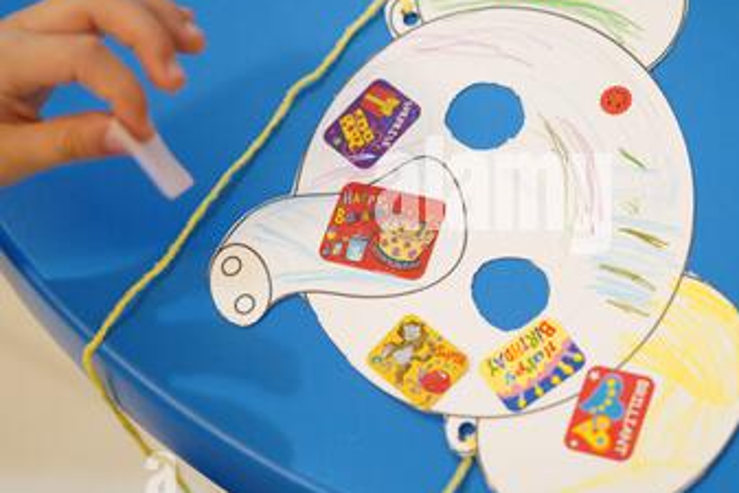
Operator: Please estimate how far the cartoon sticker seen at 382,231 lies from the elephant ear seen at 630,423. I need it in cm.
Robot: 11.5 cm
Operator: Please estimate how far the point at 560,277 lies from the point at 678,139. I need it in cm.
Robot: 7.0 cm
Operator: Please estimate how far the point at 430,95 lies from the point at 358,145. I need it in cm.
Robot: 3.4 cm
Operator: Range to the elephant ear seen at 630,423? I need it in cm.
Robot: 60.0 cm
